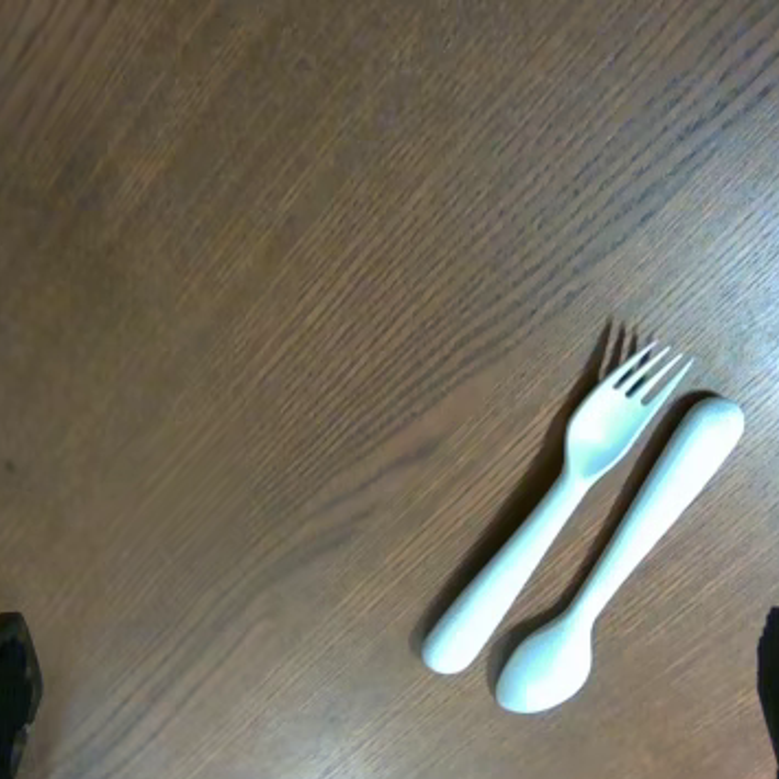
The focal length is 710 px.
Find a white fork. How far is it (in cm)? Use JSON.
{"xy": [613, 415], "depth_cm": 25.4}
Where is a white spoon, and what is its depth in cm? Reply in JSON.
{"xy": [549, 661], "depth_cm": 29.0}
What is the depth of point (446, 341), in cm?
25.0
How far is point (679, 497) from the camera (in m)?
0.265
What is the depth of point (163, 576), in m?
0.285
